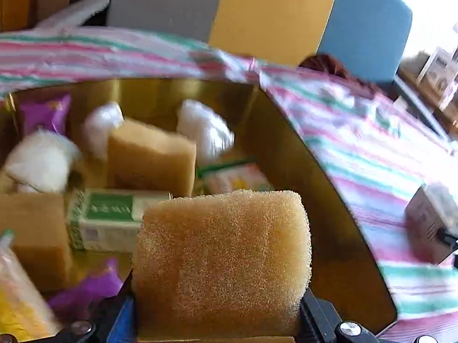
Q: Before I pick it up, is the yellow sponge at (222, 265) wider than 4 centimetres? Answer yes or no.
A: Yes.
